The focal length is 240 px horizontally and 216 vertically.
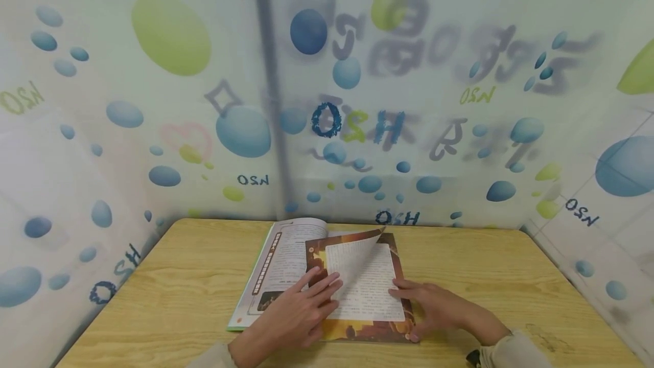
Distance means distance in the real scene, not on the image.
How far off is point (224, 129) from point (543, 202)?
0.809 meters

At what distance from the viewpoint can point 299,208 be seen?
2.233 feet

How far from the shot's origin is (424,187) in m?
0.616

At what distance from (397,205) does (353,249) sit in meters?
0.217

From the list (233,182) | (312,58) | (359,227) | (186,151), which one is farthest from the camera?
(359,227)

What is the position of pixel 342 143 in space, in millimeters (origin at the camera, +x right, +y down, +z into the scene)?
(25, -102, 555)

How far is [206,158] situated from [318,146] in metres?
0.264

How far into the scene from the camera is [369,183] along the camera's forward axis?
613mm

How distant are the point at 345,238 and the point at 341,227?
179 millimetres

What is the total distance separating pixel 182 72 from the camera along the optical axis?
1.487 ft

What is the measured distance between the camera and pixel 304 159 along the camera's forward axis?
58.2cm

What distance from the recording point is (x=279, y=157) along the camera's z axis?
56.9 centimetres

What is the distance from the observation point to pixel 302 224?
2.028ft

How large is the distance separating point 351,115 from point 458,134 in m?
0.244

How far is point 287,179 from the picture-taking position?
616 millimetres

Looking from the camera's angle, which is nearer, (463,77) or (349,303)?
(463,77)

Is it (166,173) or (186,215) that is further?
(186,215)

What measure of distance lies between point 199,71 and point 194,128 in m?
0.134

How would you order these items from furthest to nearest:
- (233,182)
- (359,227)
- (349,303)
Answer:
(359,227) > (233,182) > (349,303)

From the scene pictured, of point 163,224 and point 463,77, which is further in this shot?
point 163,224

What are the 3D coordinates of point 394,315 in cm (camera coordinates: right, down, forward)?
(12.2, 28.7, 47.4)

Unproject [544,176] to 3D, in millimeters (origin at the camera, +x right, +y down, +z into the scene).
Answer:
(488, -19, 556)

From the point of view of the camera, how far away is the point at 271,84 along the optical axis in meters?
0.462
